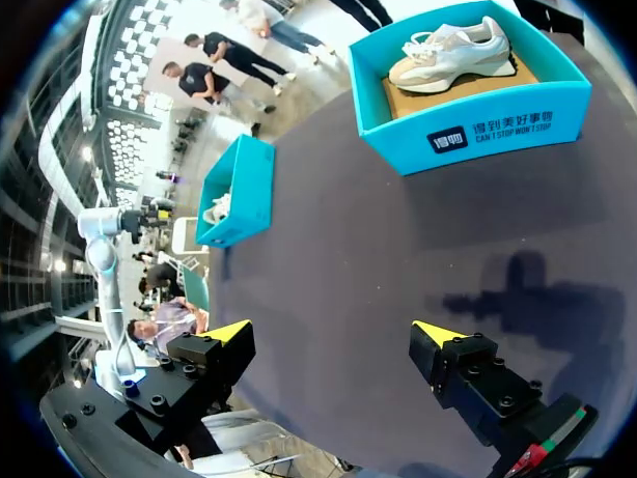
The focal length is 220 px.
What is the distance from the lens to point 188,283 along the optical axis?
1.363 meters

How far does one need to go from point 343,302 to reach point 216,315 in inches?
29.13

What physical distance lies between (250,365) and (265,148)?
2.432 ft

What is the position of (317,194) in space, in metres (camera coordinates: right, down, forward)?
(-0.002, -0.108, 0.520)

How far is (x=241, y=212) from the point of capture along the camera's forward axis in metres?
0.574

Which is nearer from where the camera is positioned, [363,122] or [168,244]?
[363,122]

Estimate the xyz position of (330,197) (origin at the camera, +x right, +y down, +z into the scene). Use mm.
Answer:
(27, -94, 489)

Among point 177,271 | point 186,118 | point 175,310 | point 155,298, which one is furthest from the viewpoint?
point 186,118

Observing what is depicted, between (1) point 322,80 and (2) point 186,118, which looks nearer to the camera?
(1) point 322,80

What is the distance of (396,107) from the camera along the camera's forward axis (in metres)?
0.388

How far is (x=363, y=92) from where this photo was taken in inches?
12.16

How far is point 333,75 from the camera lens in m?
1.876

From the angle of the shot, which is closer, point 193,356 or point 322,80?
point 193,356

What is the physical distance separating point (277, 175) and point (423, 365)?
2.173 ft

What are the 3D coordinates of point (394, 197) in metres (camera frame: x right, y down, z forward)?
(0.138, -0.077, 0.377)

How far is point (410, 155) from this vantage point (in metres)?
0.301

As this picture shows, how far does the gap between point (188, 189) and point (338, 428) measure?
6089mm

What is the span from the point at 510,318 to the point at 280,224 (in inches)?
22.61

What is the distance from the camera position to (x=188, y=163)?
18.078 feet

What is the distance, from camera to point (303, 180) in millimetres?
568

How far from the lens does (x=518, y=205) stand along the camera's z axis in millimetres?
220

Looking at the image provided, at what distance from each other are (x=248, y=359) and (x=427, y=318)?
29.3 centimetres

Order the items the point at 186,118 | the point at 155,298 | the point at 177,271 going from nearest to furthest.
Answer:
the point at 177,271 → the point at 155,298 → the point at 186,118
